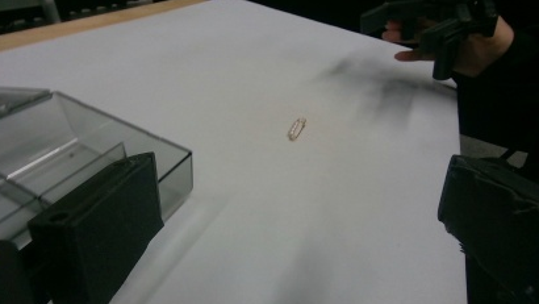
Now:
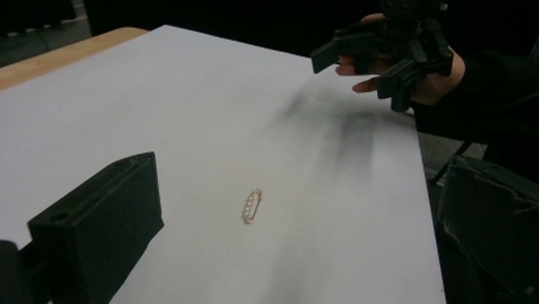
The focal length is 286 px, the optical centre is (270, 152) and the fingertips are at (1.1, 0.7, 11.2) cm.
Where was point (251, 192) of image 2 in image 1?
[296, 119]
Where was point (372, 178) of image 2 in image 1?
[408, 129]
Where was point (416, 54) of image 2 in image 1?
[461, 15]
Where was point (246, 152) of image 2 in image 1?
[294, 93]
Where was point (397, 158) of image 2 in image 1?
[434, 117]
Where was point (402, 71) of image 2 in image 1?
[445, 29]
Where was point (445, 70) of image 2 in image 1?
[488, 31]
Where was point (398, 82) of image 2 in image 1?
[440, 38]
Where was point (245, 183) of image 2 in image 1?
[292, 113]
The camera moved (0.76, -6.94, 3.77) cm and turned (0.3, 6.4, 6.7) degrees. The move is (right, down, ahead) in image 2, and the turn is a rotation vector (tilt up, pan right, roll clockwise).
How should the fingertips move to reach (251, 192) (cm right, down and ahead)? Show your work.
Match in image 1: (296, 119)
Lens distortion: small
Corrected for the turn = (296, 119) rotated by (-0.3, -6.4, -6.7) degrees = (260, 120)
Disparity in y = 120 − 192 = -72 px
Pixels from centre = 120 − 152 = -32 px
Depth = (focal length × move down − pixels from centre × move ahead) / disparity = (286 × (-6.94) − (-32) × 3.77) / (-72) = (-1984.84 − (-120.64)) / (-72) = -1864.2 / (-72) = 25.9 cm
Right of the camera = (x − centre x) × depth / focal length = (251 − 270) × 25.9 / 286 = -1.7 cm
Down from the camera = (y − centre y) × depth / focal length = (192 − 152) × 25.9 / 286 = 3.6 cm
From the fingertips = (right, down, depth) − fingertips = (-1.7, 3.6, 25.9) − (1.1, 0.7, 11.2) = (-2.8, 2.9, 14.7) cm
Between the fingers? no
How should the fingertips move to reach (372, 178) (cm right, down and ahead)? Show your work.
Match in image 1: (408, 129)
Lens distortion: small
Corrected for the turn = (408, 129) rotated by (-0.3, -6.4, -6.7) degrees = (367, 118)
Disparity in y = 118 − 178 = -60 px
Pixels from centre = 118 − 152 = -34 px
Depth = (focal length × move down − pixels from centre × move ahead) / disparity = (286 × (-6.94) − (-34) × 3.77) / (-60) = (-1984.84 − (-128.18)) / (-60) = -1856.66 / (-60) = 30.9 cm
Right of the camera = (x − centre x) × depth / focal length = (372 − 270) × 30.9 / 286 = 11.0 cm
Down from the camera = (y − centre y) × depth / focal length = (178 − 152) × 30.9 / 286 = 2.8 cm
From the fingertips = (right, down, depth) − fingertips = (11.0, 2.8, 30.9) − (1.1, 0.7, 11.2) = (9.9, 2.1, 19.7) cm
Between the fingers? no
